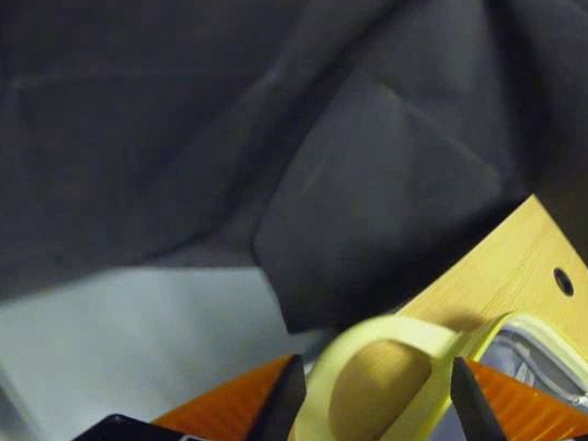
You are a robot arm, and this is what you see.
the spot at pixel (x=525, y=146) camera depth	56 centimetres
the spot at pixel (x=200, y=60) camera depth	53 centimetres
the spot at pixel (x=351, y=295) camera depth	100 centimetres
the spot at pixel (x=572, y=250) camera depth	53 centimetres
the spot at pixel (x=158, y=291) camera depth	109 centimetres
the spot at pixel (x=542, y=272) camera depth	45 centimetres
